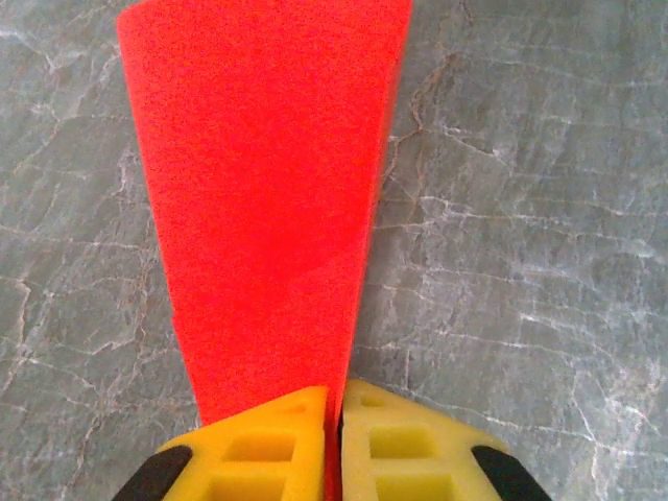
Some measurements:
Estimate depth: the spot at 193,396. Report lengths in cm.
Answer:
About 10.6 cm.
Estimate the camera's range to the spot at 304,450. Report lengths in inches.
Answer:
Maybe 2.5 in.
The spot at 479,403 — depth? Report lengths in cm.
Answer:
The depth is 9.9 cm.
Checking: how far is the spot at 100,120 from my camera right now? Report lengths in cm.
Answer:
Close to 13.8 cm.
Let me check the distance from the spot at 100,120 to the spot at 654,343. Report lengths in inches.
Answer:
roughly 6.9 in
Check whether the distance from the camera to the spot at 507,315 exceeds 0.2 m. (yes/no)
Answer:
no
